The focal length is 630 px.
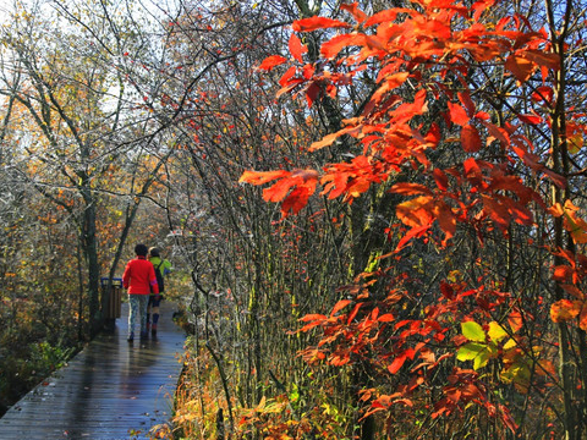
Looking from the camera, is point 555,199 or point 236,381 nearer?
point 555,199

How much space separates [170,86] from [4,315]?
9.34 m

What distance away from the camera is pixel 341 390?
4.06m

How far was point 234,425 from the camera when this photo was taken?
4390mm

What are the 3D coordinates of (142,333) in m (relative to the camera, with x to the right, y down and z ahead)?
(-2.81, 2.11, 11.90)

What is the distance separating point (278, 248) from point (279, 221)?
20.3 inches

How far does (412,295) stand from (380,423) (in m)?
1.03

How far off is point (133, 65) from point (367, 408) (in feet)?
10.7

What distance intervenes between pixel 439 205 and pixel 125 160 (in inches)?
205

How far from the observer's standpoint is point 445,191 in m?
1.72

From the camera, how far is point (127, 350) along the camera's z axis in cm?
1118

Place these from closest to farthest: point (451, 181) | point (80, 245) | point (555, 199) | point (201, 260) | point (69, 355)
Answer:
point (555, 199)
point (451, 181)
point (201, 260)
point (69, 355)
point (80, 245)

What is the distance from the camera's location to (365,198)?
3923 mm

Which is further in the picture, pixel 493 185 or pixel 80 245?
pixel 80 245

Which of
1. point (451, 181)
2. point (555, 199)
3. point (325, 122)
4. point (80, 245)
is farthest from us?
point (80, 245)

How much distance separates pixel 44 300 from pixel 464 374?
12222 millimetres

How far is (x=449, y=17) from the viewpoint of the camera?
1736 mm

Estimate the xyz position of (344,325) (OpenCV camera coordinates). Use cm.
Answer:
(25, 51, 306)

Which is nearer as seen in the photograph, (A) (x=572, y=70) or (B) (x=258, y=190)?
(A) (x=572, y=70)

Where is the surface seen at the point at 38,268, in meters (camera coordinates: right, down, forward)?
(-5.30, 1.01, 13.41)

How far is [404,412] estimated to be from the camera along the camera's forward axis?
4105mm

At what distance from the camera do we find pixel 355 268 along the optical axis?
385 centimetres

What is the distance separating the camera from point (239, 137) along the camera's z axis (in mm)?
4541
